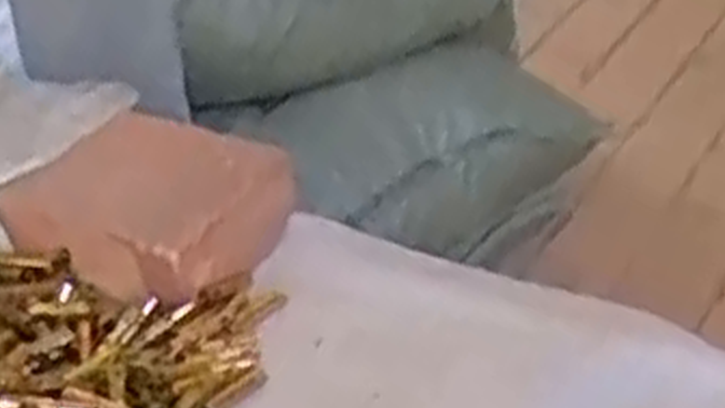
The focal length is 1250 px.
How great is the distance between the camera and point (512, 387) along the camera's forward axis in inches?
23.81

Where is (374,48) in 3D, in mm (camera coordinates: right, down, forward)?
(12, -137, 1126)

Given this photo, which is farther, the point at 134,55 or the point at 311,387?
the point at 134,55

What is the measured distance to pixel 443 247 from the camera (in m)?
1.192

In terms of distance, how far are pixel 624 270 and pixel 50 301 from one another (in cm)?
100.1

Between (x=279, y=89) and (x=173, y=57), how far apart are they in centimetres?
11.3

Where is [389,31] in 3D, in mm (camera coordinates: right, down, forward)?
(25, -154, 1137)

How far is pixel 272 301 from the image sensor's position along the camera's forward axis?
2.210 feet

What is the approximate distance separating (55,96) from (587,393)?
1.200 feet

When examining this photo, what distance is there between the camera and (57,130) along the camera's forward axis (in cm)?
74.4

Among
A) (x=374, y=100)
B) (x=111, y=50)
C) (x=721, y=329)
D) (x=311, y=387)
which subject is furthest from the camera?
(x=721, y=329)

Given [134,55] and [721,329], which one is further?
[721,329]

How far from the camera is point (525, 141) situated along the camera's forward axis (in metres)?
1.242

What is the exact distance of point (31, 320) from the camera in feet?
2.082

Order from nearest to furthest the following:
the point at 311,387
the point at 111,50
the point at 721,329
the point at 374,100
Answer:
1. the point at 311,387
2. the point at 111,50
3. the point at 374,100
4. the point at 721,329

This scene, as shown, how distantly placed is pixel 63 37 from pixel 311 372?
0.354 metres

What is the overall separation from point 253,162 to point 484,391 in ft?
0.631

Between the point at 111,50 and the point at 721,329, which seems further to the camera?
the point at 721,329

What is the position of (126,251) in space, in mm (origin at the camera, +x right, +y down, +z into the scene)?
(-119, 25, 657)

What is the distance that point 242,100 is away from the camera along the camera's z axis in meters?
1.067

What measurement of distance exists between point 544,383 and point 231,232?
0.192 metres

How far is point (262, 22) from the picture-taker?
3.414 feet

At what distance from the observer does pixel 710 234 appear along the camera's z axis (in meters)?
1.582
